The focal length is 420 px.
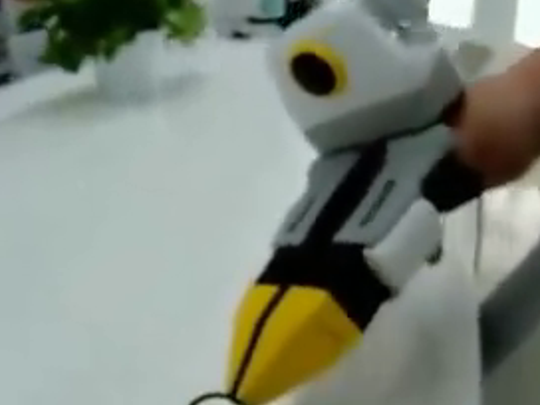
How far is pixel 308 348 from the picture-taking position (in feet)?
0.449

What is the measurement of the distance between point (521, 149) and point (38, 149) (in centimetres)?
56.4

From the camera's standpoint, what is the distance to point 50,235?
33.3cm

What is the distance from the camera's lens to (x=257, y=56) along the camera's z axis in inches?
49.78

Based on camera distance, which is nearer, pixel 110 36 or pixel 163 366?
pixel 163 366

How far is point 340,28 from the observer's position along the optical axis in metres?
0.161

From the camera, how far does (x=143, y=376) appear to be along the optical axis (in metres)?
0.209

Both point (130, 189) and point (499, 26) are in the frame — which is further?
point (499, 26)

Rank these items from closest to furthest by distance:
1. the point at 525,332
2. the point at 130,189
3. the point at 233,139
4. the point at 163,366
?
1. the point at 163,366
2. the point at 525,332
3. the point at 130,189
4. the point at 233,139

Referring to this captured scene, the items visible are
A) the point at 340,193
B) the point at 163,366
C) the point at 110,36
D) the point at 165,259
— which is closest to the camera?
the point at 340,193

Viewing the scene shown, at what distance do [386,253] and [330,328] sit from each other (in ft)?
0.105

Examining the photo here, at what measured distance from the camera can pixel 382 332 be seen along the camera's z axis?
249 mm

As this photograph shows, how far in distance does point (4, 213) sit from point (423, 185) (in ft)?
1.274

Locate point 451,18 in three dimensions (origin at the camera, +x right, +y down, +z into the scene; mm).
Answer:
(1836, -1901, 3726)

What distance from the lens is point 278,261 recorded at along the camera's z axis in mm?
182

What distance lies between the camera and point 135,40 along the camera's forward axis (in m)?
0.712

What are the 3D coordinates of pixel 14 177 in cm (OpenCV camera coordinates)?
(-30.7, -4.0, 44.8)

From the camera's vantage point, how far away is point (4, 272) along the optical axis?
28.2 centimetres

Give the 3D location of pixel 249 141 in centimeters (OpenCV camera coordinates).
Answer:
(-2.6, -7.8, 54.1)

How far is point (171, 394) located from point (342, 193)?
134 millimetres

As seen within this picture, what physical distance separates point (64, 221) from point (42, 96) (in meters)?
0.665

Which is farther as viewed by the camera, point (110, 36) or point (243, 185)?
point (110, 36)

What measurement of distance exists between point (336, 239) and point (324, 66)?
0.240ft
